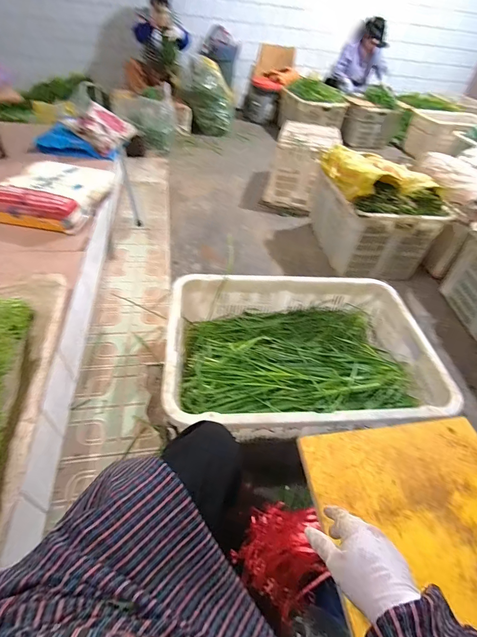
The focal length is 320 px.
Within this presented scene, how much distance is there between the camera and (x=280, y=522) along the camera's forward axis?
1.803ft

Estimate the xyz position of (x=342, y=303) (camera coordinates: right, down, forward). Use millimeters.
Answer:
(348, -49, 1082)

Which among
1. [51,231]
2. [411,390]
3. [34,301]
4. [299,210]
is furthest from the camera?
[299,210]

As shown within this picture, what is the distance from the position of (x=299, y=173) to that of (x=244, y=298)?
59.70 inches

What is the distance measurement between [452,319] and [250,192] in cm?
157.0

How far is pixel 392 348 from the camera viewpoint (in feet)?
3.239

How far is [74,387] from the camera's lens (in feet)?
2.767

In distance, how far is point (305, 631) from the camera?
535mm

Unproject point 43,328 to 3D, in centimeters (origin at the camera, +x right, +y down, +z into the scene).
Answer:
(-43.8, 2.2, 72.3)

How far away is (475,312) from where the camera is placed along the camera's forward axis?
144.0cm

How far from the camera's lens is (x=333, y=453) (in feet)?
1.907

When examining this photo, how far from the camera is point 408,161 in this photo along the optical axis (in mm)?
2011

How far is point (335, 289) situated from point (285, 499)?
63.9 centimetres

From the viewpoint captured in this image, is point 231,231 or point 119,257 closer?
point 119,257

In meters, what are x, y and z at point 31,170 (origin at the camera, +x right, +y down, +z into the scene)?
(-0.742, -0.528, 1.151)

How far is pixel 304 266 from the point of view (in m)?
1.790

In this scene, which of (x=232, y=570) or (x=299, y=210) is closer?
(x=232, y=570)

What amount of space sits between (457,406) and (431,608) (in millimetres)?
582

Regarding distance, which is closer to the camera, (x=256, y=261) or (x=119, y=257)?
(x=119, y=257)

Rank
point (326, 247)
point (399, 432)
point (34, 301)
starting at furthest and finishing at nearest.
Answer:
1. point (326, 247)
2. point (34, 301)
3. point (399, 432)

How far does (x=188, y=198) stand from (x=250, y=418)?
2000 millimetres

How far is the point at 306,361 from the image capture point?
0.935 meters

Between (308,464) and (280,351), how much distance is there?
0.435 m
